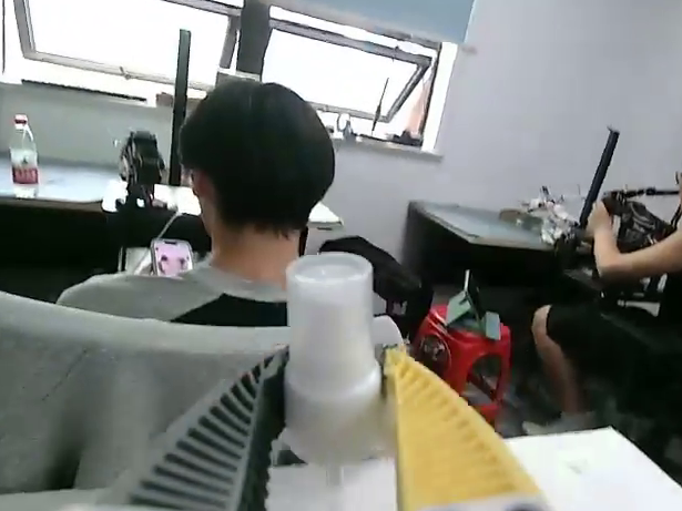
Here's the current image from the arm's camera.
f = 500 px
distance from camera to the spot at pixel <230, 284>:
0.6 m
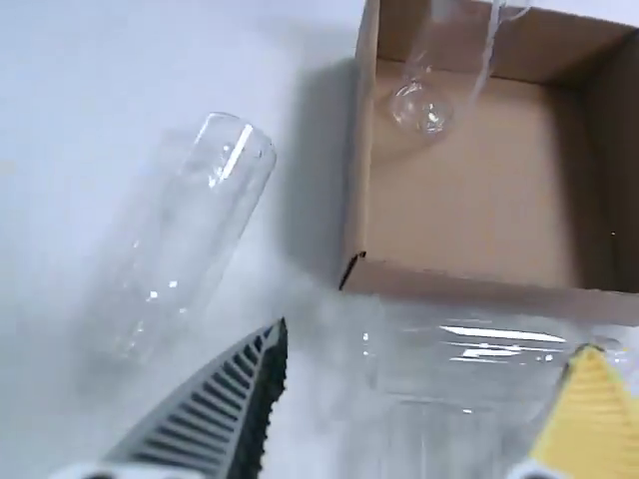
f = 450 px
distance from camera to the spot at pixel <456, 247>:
0.2 m
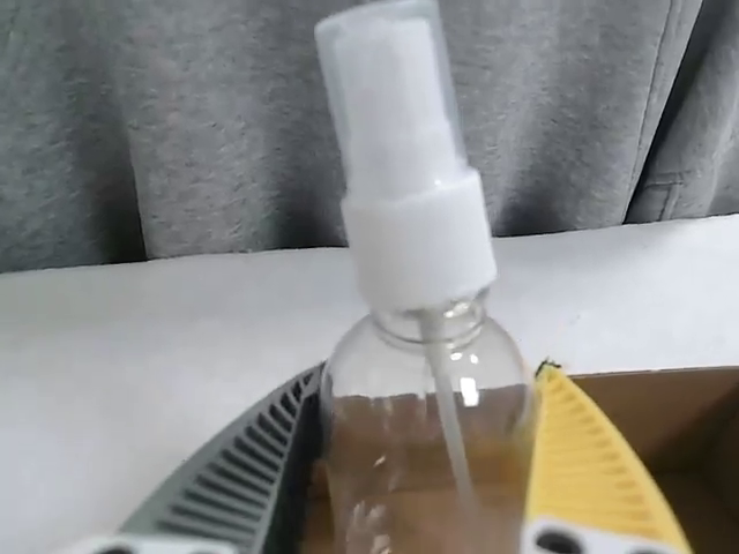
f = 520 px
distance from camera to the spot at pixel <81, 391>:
0.2 m
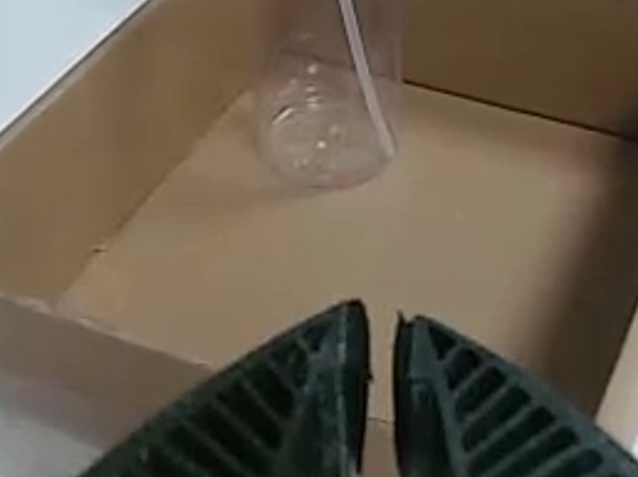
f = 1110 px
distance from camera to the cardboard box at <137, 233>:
0.3 m
